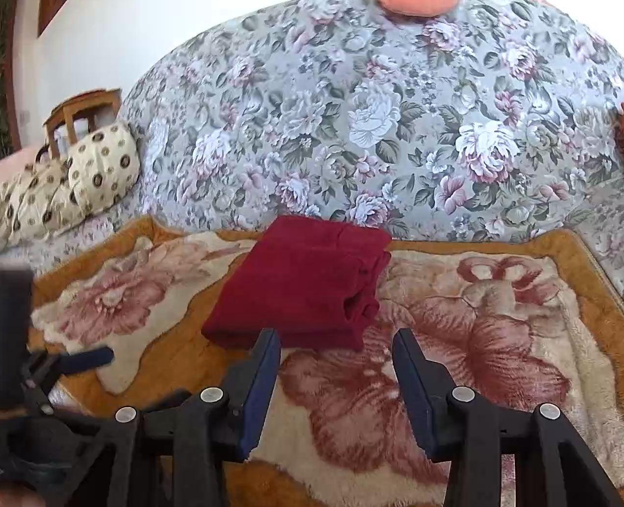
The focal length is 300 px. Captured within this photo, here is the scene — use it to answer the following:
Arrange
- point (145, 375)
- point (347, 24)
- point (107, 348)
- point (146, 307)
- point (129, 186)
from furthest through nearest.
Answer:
point (129, 186), point (347, 24), point (146, 307), point (145, 375), point (107, 348)

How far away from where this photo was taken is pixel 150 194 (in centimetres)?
74.7

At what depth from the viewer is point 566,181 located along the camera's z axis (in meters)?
0.384

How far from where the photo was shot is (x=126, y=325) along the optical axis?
0.375 metres

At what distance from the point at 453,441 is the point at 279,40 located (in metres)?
0.728

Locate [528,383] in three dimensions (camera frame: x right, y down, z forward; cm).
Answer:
(19.7, 12.0, 20.5)

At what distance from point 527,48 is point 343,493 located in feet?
2.377

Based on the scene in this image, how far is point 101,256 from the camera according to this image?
1.965 ft

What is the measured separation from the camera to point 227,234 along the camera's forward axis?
0.642 m

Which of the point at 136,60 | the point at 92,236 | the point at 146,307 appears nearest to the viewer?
the point at 146,307

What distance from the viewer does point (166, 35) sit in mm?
758

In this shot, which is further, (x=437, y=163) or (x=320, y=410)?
(x=437, y=163)

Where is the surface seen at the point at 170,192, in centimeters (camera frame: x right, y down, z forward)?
(-37.6, -16.1, 72.4)

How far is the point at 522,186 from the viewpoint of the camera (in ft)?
1.395

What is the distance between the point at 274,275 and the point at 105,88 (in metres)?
1.396

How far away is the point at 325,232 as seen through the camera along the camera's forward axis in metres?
0.412

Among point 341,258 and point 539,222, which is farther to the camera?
point 539,222

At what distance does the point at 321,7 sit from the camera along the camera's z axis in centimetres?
49.0

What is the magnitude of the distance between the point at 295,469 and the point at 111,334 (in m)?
0.328

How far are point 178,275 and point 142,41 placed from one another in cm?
102.2

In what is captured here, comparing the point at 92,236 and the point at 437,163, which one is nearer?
the point at 437,163

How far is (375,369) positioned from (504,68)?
1.874 ft

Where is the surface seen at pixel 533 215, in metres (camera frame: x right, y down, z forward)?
(0.393, -0.071, 0.429)
